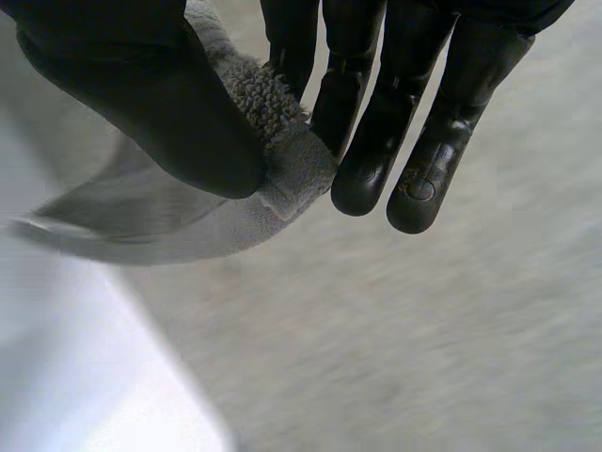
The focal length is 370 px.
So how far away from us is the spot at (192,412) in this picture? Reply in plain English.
22.2 inches from the camera.
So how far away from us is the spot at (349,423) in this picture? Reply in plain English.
24.0 inches from the camera.
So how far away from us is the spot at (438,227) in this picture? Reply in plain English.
22.7 inches from the camera.
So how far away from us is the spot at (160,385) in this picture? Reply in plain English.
20.9 inches from the camera.
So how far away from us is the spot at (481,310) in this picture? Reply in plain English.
23.1 inches from the camera.
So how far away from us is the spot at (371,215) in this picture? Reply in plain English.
22.8 inches from the camera.
